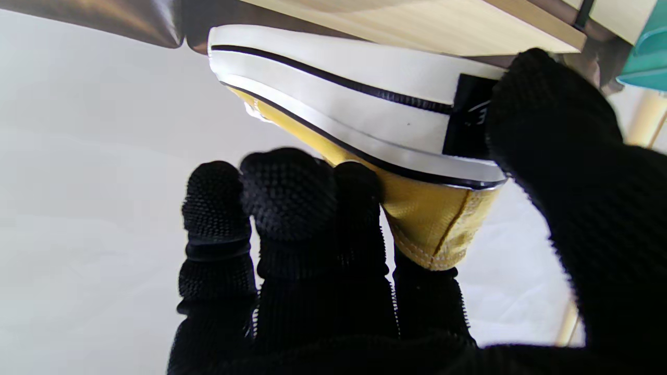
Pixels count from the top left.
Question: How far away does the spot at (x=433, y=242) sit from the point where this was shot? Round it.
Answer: 11cm

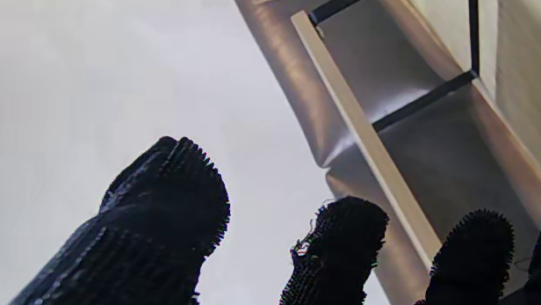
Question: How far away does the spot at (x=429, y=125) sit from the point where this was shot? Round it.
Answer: 57cm

